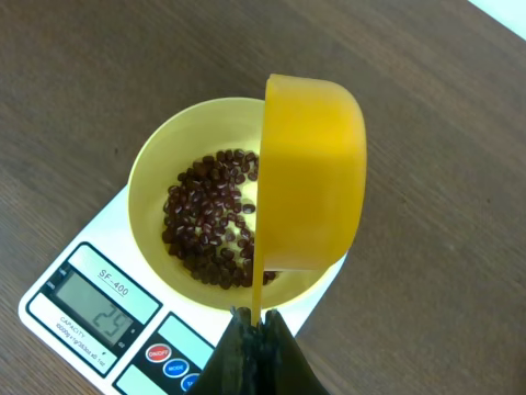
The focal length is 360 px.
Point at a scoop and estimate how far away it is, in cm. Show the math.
Position in the image: (312, 140)
Edge pixels: (258, 199), (362, 205)
Size in pixels = sqrt((362 - 258)^2 + (205 - 199)^2) = 104 px
Physical size: about 3.1 cm
Distance = focal length * physical size / size in pixels = 360 * 3.1 / 104 = 10.7 cm
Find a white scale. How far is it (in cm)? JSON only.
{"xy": [135, 335], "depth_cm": 22.2}
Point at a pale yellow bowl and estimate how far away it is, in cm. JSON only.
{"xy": [217, 125], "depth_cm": 22.1}
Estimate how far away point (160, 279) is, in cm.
17.2
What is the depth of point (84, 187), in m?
0.265
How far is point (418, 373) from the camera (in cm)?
25.7
